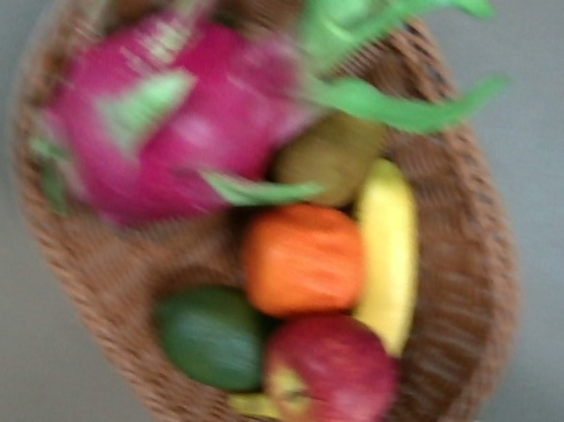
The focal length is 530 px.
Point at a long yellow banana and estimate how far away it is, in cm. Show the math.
Position in the image: (387, 200)
Edges: (365, 257), (417, 258)
Size in the image = √((417 - 365)² + (258 - 257)²) = 52 px
True size ≈ 3.0 cm
Distance = focal length · true size / size in the image = 530 · 3.0 / 52 = 30.6 cm
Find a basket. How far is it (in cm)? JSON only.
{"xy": [111, 270], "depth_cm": 33.4}
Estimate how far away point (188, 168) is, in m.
0.236
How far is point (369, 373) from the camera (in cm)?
26.8
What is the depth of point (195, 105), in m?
0.221
